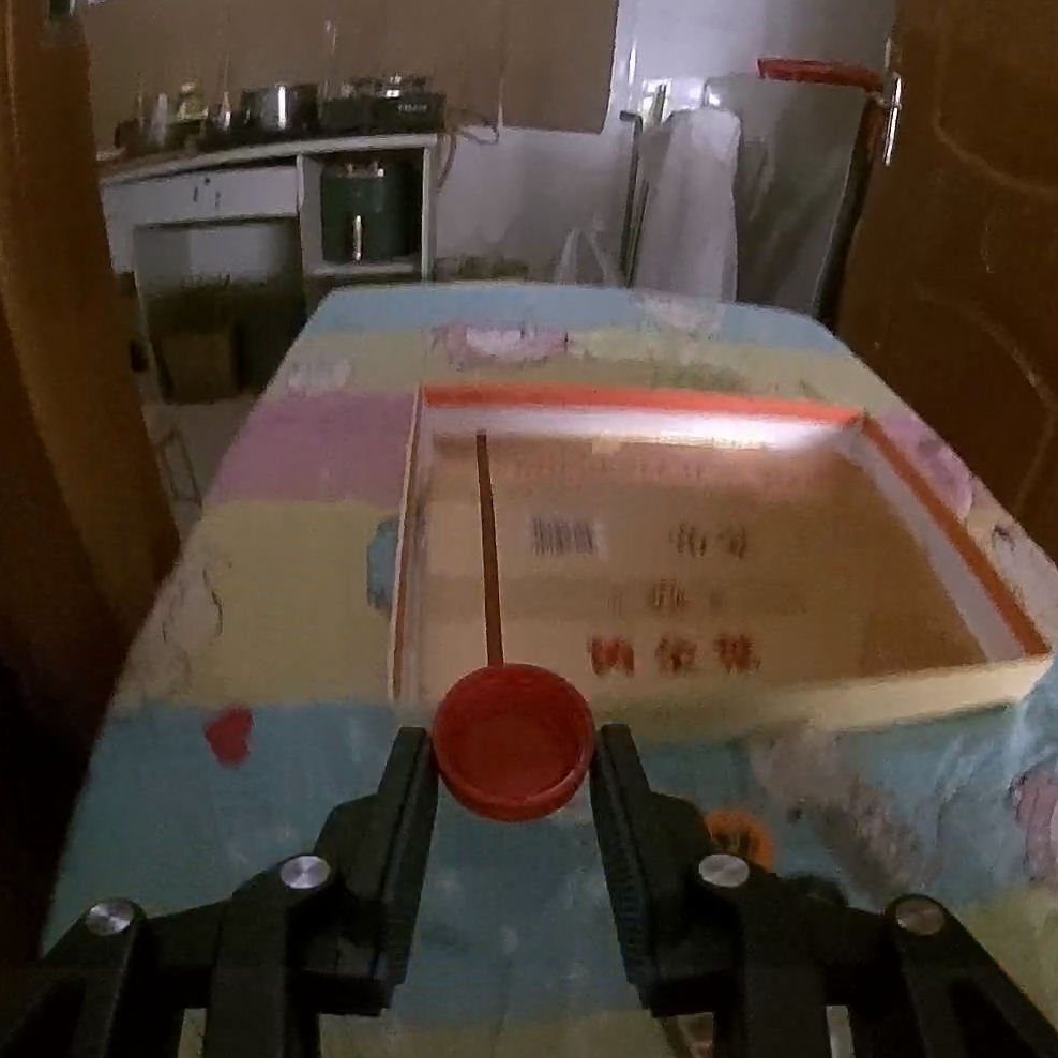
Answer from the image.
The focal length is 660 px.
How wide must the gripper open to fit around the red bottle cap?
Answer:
Approximately 3.0 centimeters
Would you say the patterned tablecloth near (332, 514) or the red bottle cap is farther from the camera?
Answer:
The patterned tablecloth
